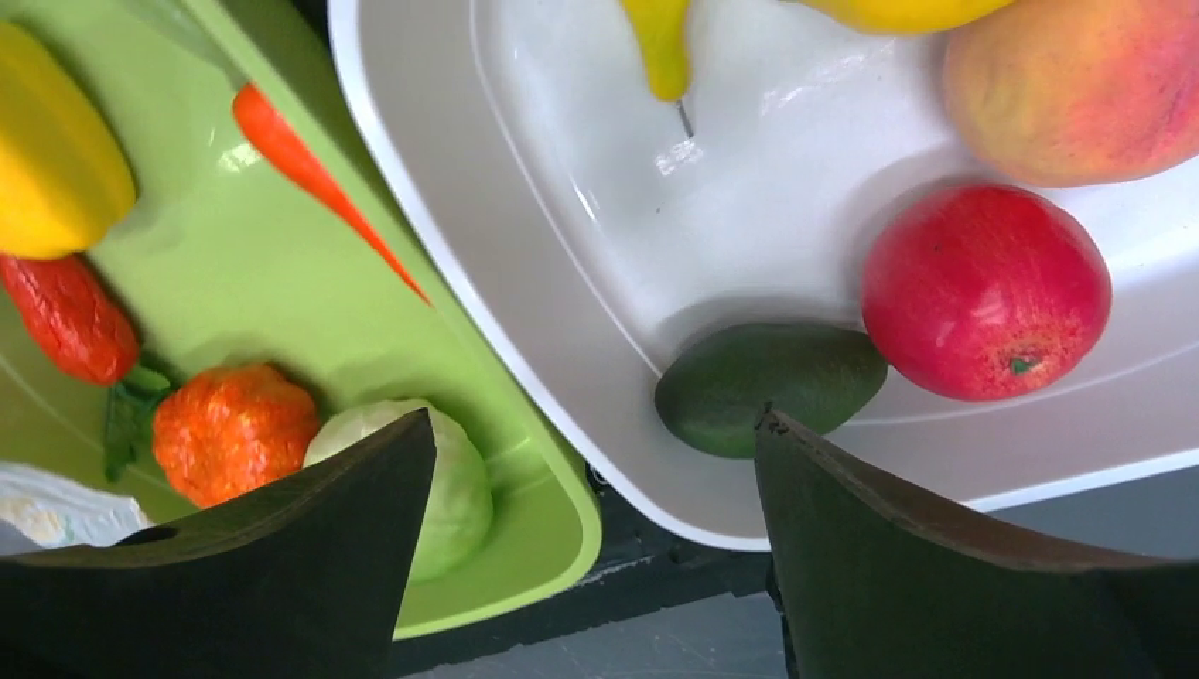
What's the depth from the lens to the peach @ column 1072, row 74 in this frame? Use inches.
6.4 inches, roughly.
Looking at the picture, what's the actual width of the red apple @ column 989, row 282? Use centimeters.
roughly 7.6 centimeters
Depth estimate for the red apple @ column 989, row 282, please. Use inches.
Estimated at 7.7 inches.
